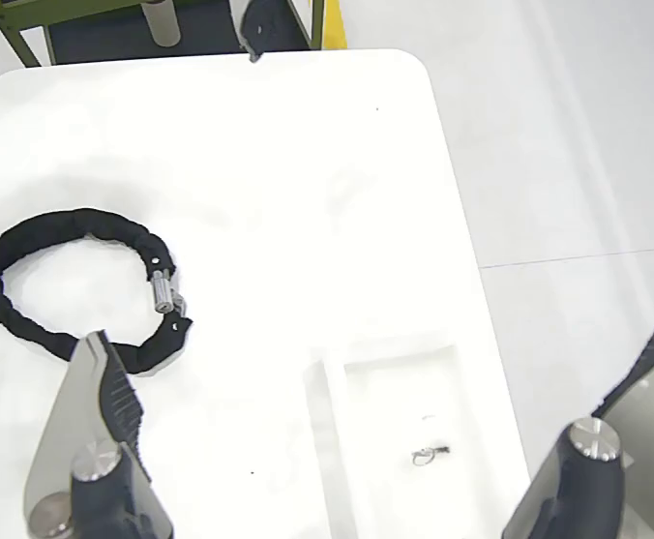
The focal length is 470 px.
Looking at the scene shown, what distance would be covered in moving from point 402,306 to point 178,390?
0.27m

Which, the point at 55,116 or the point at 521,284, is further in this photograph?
the point at 521,284

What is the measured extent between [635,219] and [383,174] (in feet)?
3.62

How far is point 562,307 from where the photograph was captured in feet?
3.87

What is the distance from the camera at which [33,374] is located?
19.51 inches

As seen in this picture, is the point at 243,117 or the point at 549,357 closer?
the point at 243,117

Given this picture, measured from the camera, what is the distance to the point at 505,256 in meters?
1.22

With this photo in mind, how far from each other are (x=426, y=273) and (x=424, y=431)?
18.7cm

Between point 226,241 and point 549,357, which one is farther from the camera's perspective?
point 549,357

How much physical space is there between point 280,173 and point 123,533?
0.55 meters

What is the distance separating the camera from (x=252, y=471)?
469 millimetres

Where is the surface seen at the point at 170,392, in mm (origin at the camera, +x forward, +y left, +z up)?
(495, 167, -131)

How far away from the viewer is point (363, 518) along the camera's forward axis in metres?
0.45

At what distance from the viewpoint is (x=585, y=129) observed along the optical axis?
141.4 cm

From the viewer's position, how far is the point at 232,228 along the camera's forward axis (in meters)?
0.57

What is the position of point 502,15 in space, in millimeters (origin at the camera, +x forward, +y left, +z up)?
(1561, -590, 860)

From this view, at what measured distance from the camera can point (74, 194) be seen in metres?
0.57

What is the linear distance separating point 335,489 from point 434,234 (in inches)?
12.58

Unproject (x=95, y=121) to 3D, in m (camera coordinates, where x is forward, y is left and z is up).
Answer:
(0.610, 0.290, 0.184)

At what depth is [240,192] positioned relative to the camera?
583 mm

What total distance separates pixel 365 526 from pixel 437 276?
29.3 cm

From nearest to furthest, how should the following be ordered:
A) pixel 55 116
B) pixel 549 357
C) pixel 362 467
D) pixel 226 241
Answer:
pixel 362 467, pixel 226 241, pixel 55 116, pixel 549 357

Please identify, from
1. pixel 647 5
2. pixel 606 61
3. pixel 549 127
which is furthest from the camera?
pixel 647 5
